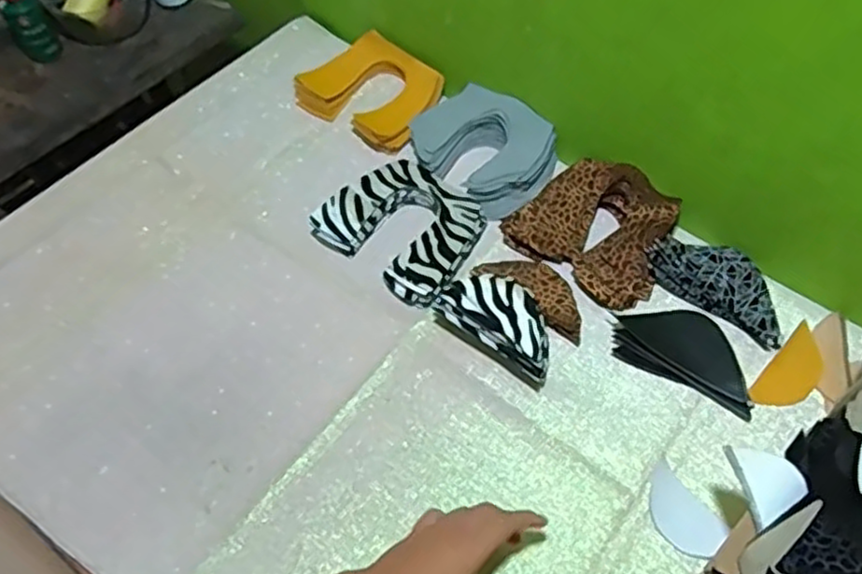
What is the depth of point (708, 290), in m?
0.707
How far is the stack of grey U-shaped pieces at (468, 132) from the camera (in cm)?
79.4
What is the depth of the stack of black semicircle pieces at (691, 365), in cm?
68.2
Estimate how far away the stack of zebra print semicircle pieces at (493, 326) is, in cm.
67.2
